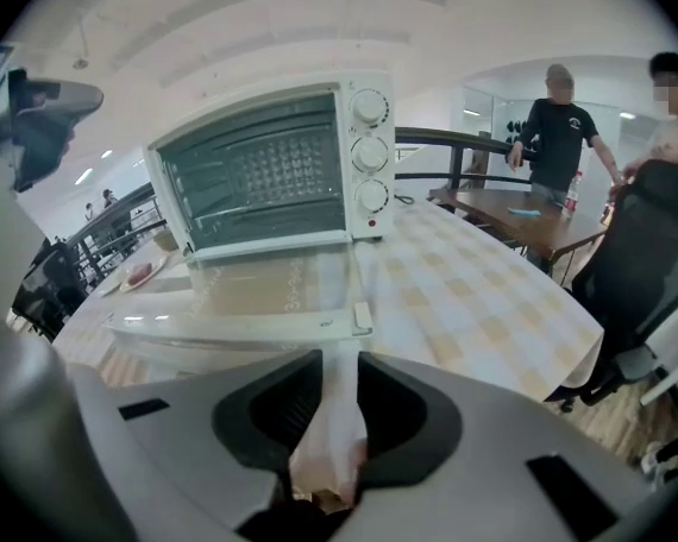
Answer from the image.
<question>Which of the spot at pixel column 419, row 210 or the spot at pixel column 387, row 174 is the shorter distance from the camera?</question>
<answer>The spot at pixel column 387, row 174</answer>
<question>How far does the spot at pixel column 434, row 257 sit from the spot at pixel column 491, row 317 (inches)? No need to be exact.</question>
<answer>Approx. 5 inches</answer>
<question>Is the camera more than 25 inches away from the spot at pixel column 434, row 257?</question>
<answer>No</answer>
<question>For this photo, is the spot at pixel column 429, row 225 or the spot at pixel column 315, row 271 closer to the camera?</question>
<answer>The spot at pixel column 315, row 271</answer>
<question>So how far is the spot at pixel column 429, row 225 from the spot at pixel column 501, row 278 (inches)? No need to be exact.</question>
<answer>Approx. 8 inches</answer>
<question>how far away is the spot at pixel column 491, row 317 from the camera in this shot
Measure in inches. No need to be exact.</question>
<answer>Approx. 6 inches</answer>
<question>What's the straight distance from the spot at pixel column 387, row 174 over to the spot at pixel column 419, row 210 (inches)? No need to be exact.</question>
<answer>Approx. 11 inches</answer>
